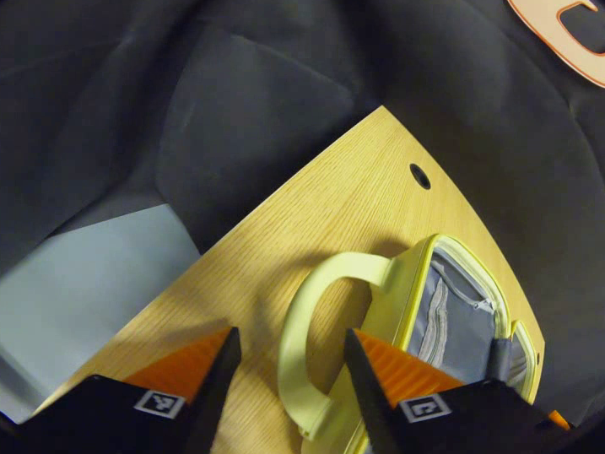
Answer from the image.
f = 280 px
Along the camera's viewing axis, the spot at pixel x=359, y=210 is 28.9 centimeters out.
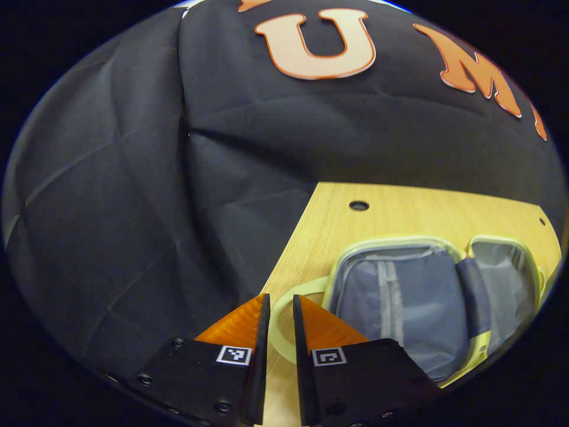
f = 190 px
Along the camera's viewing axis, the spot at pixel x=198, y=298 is 58.6 centimeters out.
